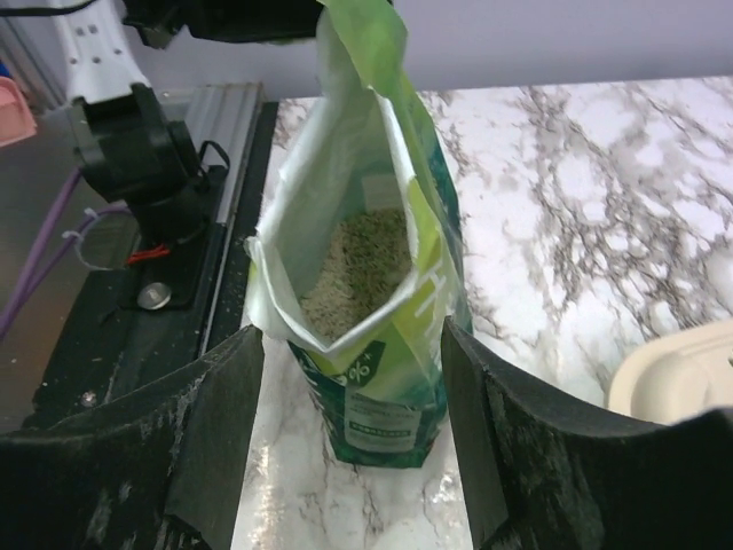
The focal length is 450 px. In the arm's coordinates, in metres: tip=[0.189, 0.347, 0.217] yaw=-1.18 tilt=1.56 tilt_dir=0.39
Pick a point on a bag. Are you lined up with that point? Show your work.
Bag: pixel (378, 363)
Going straight down, the gripper lands at: (354, 379)
Offset right in the image ≈ 0.009 m
Offset up in the image ≈ 0.005 m
Image right, in the arm's axes = (cos(yaw), sin(yaw)) = (cos(-1.18), sin(-1.18)) = (0.381, -0.925)
Image up, in the arm's axes = (-sin(yaw), cos(yaw)) = (0.925, 0.381)
Move = offset right × image right + offset up × image up = 0.009 × (0.381, -0.925) + 0.005 × (0.925, 0.381) = (0.008, -0.006) m
Target = tip + move = (0.189, 0.347) + (0.008, -0.006) = (0.197, 0.341) m
Distance to move = √(0.008² + (-0.006)²) = 0.010 m
Lined up (within 0.02 m)? 0.010 < 0.02, so yes
